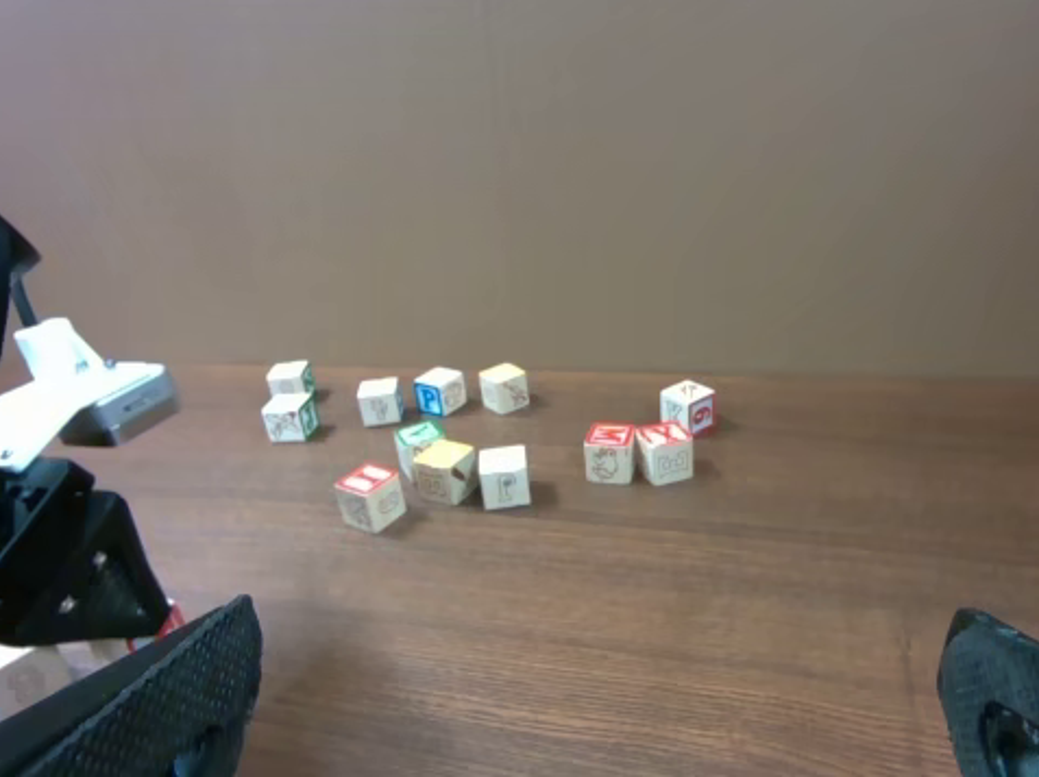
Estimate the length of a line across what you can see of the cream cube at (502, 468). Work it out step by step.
Real size ~ 3.6 cm
Endpoints: (500, 449), (507, 505)
Size in the image = sqrt((507 - 500)**2 + (505 - 449)**2) = 56 px
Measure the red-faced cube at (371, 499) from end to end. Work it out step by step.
Real size ~ 4.4 cm
Endpoints: (360, 466), (381, 530)
Size in the image = sqrt((381 - 360)**2 + (530 - 466)**2) = 67 px
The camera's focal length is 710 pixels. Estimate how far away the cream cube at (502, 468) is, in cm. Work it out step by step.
Depth = focal length * real size / size in the image = 710 * 3.6 / 56 = 45.6 cm
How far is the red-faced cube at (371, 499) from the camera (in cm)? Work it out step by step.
Depth = focal length * real size / size in the image = 710 * 4.4 / 67 = 46.6 cm
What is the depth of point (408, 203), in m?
0.63
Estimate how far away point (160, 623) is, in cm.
33.6
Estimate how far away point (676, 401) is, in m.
0.52
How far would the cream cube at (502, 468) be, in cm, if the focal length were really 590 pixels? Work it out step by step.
Depth = focal length * real size / size in the image = 590 * 3.6 / 56 = 37.9 cm
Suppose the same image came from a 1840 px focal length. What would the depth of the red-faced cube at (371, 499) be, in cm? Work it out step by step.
Depth = focal length * real size / size in the image = 1840 * 4.4 / 67 = 120.8 cm
